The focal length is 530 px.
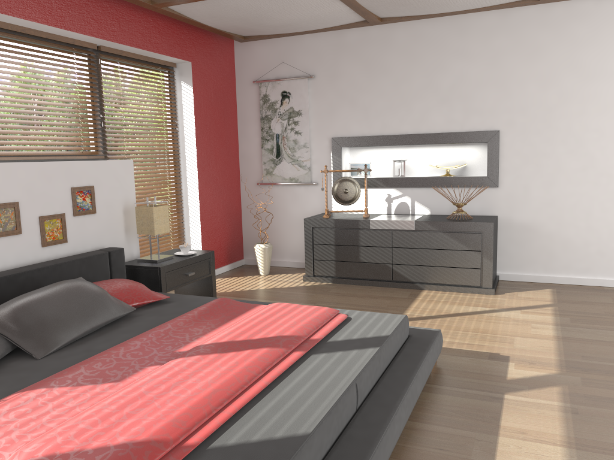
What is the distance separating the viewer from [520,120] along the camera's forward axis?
15.4 feet

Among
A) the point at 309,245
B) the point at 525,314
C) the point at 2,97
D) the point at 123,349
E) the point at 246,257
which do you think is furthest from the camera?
the point at 246,257

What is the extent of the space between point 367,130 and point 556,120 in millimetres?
1692

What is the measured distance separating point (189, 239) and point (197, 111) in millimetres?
1257

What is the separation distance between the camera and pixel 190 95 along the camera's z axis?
5061 millimetres

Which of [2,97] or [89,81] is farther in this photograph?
[89,81]

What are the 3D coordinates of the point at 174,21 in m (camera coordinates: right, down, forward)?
(-1.18, -1.87, 4.77)

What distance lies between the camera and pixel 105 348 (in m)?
2.51

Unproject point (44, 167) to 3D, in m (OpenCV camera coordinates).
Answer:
(-1.70, -0.41, 3.44)

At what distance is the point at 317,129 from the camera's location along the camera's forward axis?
5448 mm

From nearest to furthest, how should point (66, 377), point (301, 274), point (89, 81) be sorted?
point (66, 377), point (89, 81), point (301, 274)

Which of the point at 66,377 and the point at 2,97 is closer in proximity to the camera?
the point at 66,377

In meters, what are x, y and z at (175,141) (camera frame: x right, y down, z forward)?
(-1.27, -0.86, 5.12)

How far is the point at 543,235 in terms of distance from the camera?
15.6 feet

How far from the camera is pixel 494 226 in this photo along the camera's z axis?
4.45 meters

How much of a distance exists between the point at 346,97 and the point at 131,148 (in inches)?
83.4

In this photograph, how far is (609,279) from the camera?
4.58 metres

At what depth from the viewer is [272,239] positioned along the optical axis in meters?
5.83

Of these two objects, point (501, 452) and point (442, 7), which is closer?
point (501, 452)

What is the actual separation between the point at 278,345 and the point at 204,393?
53cm

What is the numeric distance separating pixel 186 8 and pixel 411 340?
3.10 meters

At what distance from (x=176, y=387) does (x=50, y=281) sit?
175 cm

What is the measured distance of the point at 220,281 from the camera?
5.18 m
